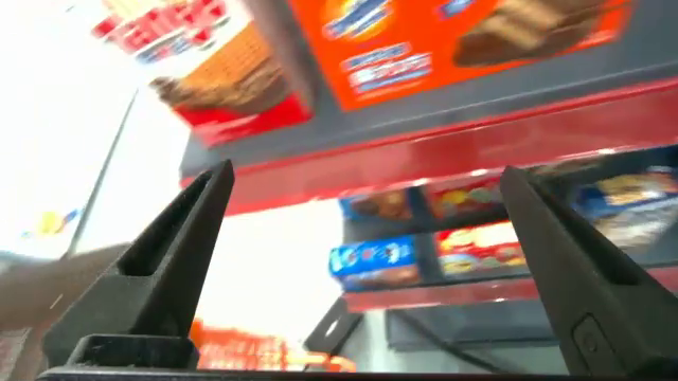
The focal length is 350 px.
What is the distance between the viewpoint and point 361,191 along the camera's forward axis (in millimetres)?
262

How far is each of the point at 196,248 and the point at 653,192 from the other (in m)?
0.481

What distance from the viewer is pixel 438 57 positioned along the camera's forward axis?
21.5cm

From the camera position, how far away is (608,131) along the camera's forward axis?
8.16 inches

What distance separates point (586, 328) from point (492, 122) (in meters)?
0.157

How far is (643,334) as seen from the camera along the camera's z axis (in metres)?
0.067

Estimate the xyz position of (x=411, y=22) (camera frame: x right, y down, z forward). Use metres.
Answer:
(0.040, -0.096, 0.195)

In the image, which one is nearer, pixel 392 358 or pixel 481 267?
pixel 481 267

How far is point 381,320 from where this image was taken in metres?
1.020

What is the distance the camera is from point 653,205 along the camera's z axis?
0.378m

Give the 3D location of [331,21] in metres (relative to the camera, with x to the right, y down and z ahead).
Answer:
(-0.005, -0.096, 0.194)

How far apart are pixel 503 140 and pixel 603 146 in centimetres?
5.9

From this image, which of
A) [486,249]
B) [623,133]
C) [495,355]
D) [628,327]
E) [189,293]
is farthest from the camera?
[495,355]

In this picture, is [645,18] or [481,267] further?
[481,267]

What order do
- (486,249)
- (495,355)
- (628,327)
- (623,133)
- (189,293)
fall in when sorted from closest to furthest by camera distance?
(628,327)
(189,293)
(623,133)
(486,249)
(495,355)

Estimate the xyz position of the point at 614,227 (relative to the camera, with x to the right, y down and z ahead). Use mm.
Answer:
(332, 40, 418)

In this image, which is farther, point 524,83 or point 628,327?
point 524,83

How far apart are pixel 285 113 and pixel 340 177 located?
6.2 centimetres

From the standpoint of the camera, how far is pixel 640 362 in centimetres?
6.6

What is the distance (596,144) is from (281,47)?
0.686 ft

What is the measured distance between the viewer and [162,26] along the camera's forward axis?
195 mm

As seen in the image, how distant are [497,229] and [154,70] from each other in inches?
17.63

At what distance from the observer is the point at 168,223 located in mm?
94
